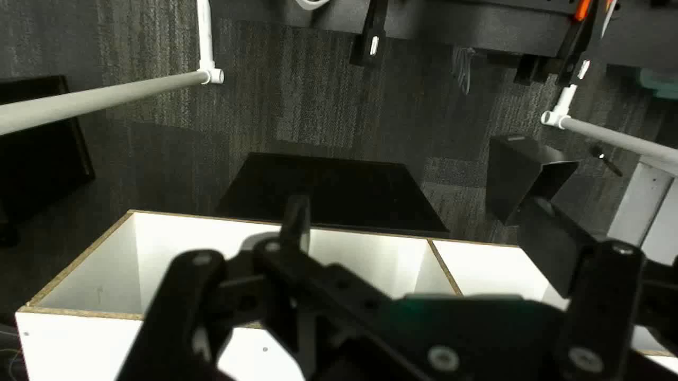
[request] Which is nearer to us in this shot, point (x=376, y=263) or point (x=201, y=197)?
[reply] Point (x=376, y=263)
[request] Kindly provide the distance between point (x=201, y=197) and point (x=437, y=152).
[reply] 2.6 feet
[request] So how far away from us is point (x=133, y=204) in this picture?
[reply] 4.3 feet
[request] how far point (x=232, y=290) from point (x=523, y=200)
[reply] 3.8 feet
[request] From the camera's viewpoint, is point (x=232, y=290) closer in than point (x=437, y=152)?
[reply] Yes
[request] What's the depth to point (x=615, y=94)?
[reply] 4.0 feet
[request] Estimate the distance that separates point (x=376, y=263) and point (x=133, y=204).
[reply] 3.0 feet
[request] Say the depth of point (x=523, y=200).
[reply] 3.7 feet
